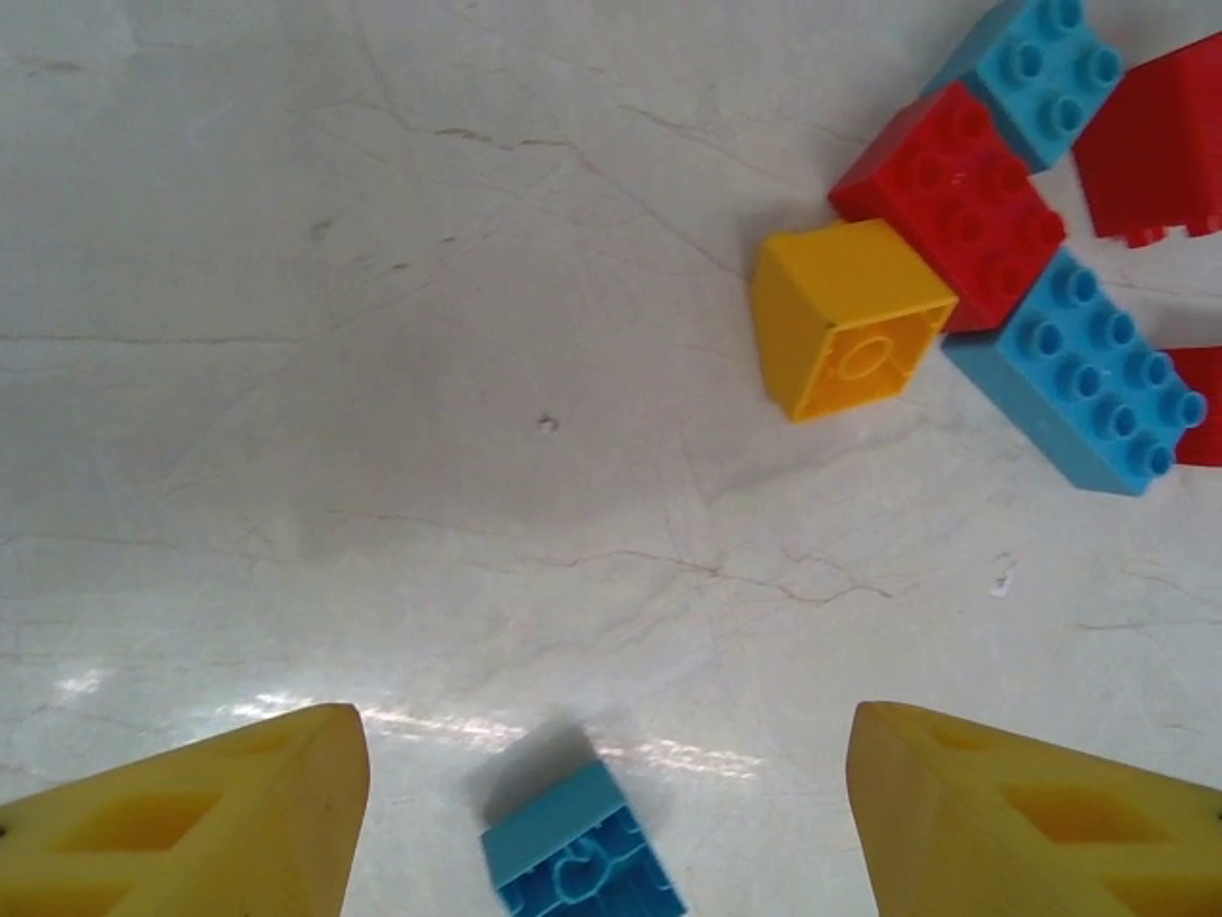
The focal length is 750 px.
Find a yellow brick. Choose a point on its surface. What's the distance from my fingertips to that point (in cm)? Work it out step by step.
Where the fingertips would meet: pixel (606, 744), depth ≈ 9.3 cm
Yellow brick: pixel (850, 306), depth ≈ 15.3 cm
Ahead = object depth − fingertip depth = 15.3 − 9.3 = 6.0 cm
Right of the fingertips ≈ 5.0 cm
Down from the fingertips ≈ -6.7 cm
Total distance = √(ahead² + right² + down²) = √(6.0² + 5.0² + (-6.7)²) = 10.3 cm
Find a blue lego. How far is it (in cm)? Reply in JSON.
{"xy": [1104, 405], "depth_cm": 18.5}
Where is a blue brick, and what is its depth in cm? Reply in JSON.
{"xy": [1033, 62], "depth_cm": 17.1}
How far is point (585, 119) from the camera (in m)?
0.162
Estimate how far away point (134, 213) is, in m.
0.140
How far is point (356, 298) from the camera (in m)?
0.152
